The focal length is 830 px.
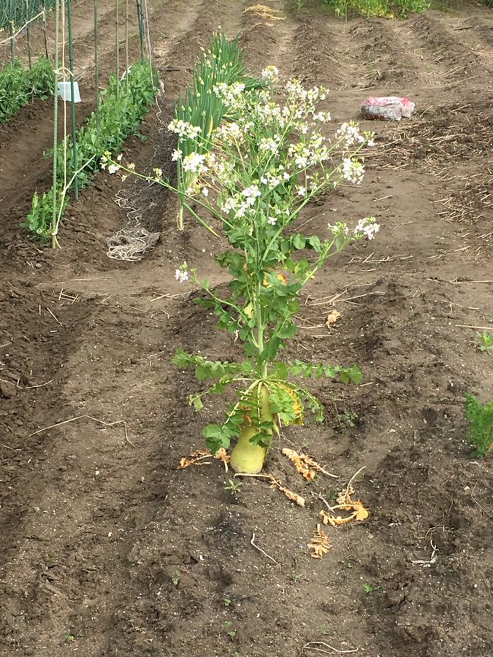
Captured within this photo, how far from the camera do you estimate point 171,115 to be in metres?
9.33

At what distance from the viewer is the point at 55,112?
19.7ft

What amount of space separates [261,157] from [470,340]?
154 cm

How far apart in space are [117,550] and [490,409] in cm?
158

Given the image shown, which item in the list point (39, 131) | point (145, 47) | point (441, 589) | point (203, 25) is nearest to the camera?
point (441, 589)

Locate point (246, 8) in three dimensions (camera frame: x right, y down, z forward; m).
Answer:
(0.00, -6.56, 17.03)

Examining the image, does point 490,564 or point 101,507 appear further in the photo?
point 101,507

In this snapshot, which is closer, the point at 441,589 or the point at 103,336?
the point at 441,589

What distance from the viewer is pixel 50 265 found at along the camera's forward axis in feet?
19.4

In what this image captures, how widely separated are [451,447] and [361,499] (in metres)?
0.45

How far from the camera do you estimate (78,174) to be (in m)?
6.76

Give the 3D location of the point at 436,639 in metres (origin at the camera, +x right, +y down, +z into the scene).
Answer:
(0.62, 1.01, 2.71)

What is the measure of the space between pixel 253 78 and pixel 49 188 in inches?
150

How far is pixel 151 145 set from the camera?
845 centimetres

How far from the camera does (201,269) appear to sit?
6.02 meters

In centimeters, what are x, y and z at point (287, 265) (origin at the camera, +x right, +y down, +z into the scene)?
(16, -25, 334)

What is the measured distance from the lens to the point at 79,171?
6680mm

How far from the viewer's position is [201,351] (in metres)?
4.48

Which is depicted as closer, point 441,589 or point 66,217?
point 441,589

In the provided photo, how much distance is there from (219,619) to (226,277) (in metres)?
3.29

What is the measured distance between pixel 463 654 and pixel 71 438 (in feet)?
6.91

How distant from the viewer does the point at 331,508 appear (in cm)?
350

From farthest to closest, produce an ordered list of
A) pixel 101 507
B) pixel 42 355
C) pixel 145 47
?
pixel 145 47, pixel 42 355, pixel 101 507
